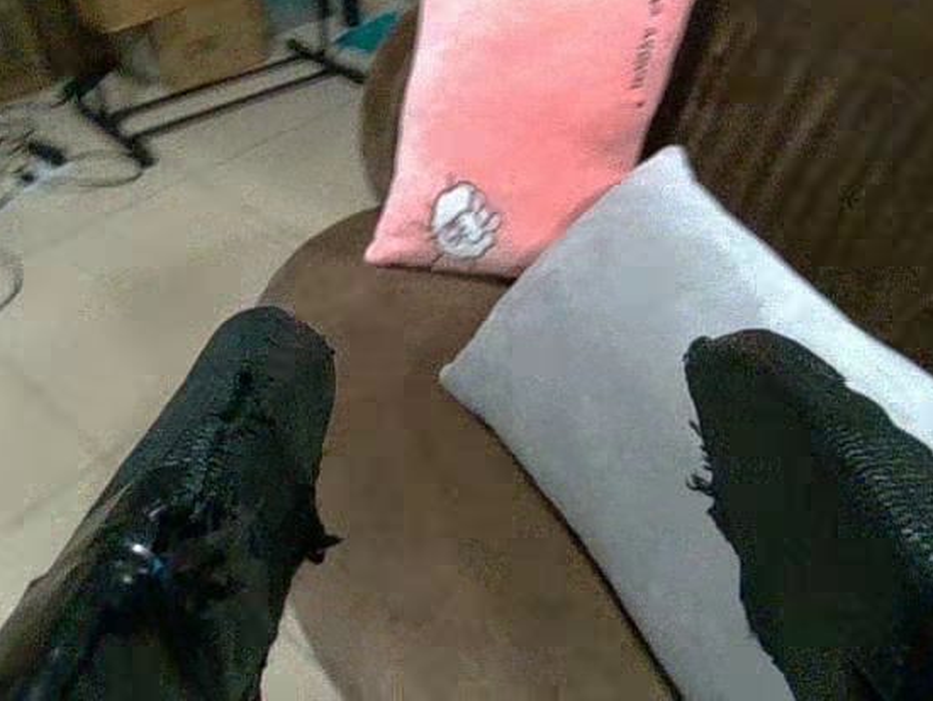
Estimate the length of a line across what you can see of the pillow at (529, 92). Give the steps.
Real size ~ 23.9 cm
Edge pixels: (413, 70), (651, 116)
Size in the image = sqrt((651 - 413)**2 + (116 - 70)**2) = 242 px
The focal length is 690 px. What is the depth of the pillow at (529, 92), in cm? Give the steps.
Distance = focal length * real size / size in the image = 690 * 23.9 / 242 = 68.1 cm
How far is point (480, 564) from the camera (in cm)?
51.2
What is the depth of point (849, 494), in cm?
6.6
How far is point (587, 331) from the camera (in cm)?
47.9
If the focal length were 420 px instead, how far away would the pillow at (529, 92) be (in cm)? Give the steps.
Distance = focal length * real size / size in the image = 420 * 23.9 / 242 = 41.5 cm
